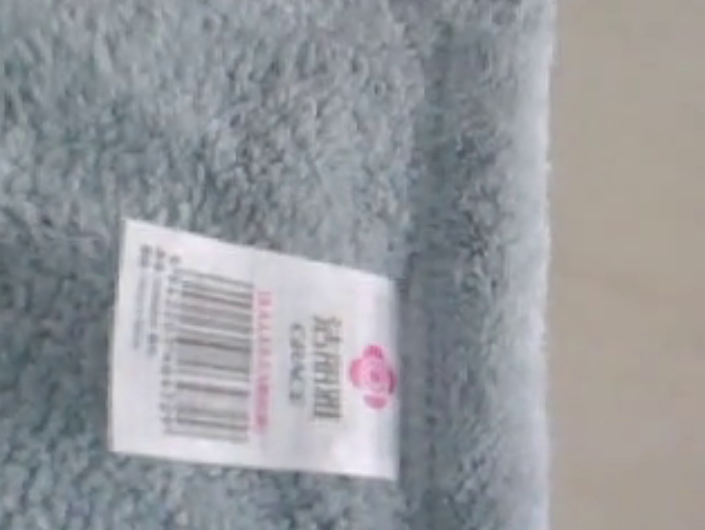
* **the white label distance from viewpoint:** 153 millimetres
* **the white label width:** 30 millimetres
